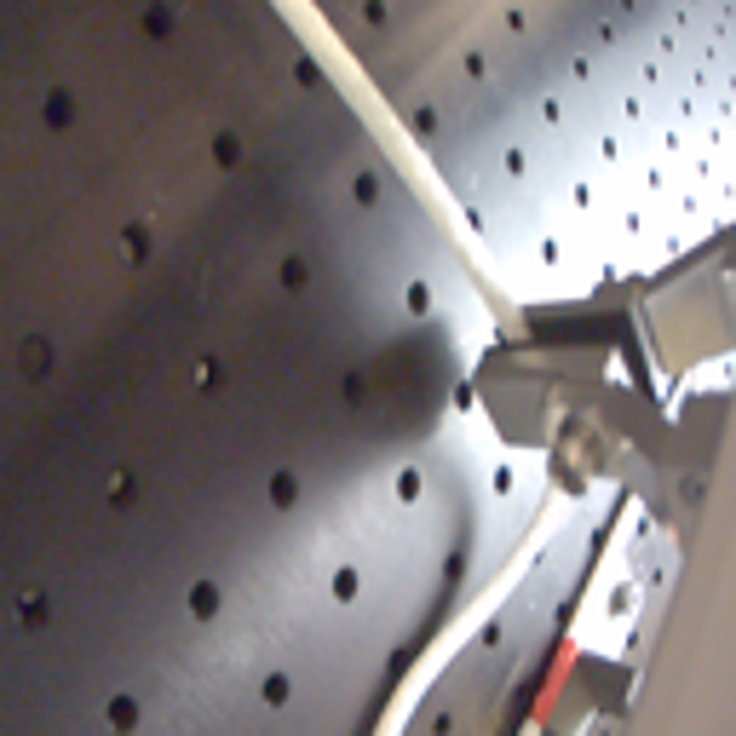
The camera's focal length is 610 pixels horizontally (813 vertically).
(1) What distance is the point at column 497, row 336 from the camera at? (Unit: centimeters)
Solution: 16.9 cm.
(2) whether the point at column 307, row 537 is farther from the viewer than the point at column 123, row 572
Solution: Yes.
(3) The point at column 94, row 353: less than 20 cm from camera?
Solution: Yes.
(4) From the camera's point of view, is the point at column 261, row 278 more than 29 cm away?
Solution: No.
